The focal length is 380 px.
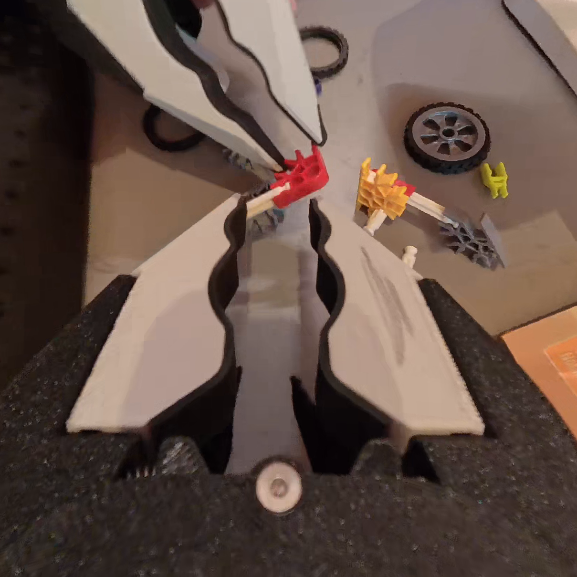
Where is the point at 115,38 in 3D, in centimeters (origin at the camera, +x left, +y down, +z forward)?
(6.6, -9.6, 13.4)

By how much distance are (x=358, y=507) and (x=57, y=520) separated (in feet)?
0.12

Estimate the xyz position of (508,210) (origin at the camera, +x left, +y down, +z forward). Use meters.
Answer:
(-0.112, -0.041, 0.193)

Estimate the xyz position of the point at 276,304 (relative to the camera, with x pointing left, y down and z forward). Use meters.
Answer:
(0.006, 0.006, 0.187)

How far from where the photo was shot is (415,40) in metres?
0.24

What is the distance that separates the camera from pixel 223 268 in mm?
99

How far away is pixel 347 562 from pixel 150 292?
6.4 centimetres

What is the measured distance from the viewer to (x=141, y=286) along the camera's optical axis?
3.59 inches

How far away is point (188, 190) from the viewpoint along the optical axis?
212 mm

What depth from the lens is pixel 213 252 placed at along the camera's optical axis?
0.10 meters

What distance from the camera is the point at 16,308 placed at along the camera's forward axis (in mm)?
175

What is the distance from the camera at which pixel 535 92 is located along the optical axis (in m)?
0.22

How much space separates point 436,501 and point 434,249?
153 mm

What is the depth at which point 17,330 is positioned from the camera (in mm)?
171

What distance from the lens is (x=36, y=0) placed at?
5.17 inches
